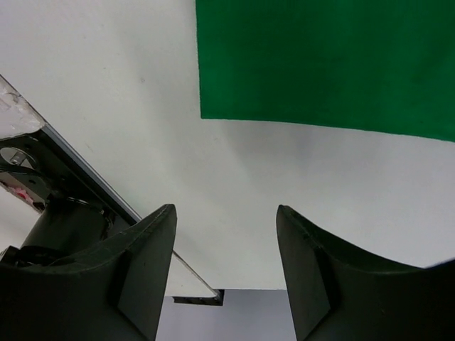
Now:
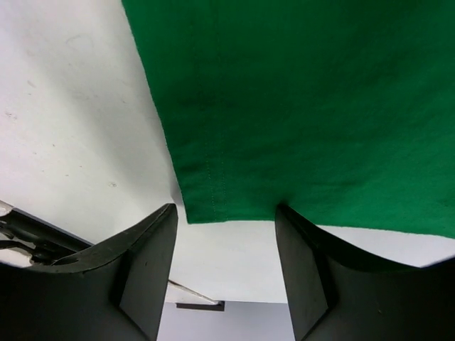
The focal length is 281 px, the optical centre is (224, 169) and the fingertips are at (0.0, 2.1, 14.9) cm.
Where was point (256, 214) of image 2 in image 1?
[264, 111]
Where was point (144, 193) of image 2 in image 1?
[167, 92]
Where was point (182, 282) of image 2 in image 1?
[185, 258]
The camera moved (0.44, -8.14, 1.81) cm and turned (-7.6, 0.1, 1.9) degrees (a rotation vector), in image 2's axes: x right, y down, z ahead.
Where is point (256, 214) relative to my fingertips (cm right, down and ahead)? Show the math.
In image 1: (264, 111)
Lens distortion: small
With the camera's turn undone = (264, 111) rotated by (7.6, -0.1, -1.9) degrees = (262, 69)
Parallax in y = 69 - 214 = -145 px
Pixels from centre = 69 - 169 = -100 px
Depth = (focal length × move down - pixels from centre × move ahead) / parallax = (281 × (-8.14) - (-100) × 1.81) / (-145) = (-2287.34 - (-181)) / (-145) = -2106.34 / (-145) = 14.5 cm
Right of the camera = (x - centre x) × depth / focal length = (256 - 224) × 14.5 / 281 = 1.7 cm
Down from the camera = (y - centre y) × depth / focal length = (214 - 169) × 14.5 / 281 = 2.3 cm
Offset = (right, down, depth) - fingertips = (1.7, 2.3, 14.5) - (0.0, 2.1, 14.9) = (1.7, 0.2, -0.4) cm
Would closing now pinch that exact spot? yes
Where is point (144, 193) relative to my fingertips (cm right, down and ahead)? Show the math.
In image 1: (167, 92)
Lens distortion: small
With the camera's turn undone = (167, 92) rotated by (7.6, -0.1, -1.9) degrees = (161, 52)
Parallax in y = 52 - 193 = -141 px
Pixels from centre = 52 - 169 = -117 px
Depth = (focal length × move down - pixels from centre × move ahead) / parallax = (281 × (-8.14) - (-117) × 1.81) / (-141) = (-2287.34 - (-211.77)) / (-141) = -2075.57 / (-141) = 14.7 cm
Right of the camera = (x - centre x) × depth / focal length = (144 - 224) × 14.7 / 281 = -4.2 cm
Down from the camera = (y - centre y) × depth / focal length = (193 - 169) × 14.7 / 281 = 1.3 cm
Offset = (right, down, depth) - fingertips = (-4.2, 1.3, 14.7) - (0.0, 2.1, 14.9) = (-4.2, -0.8, -0.2) cm
Would closing now pinch that exact spot? maybe
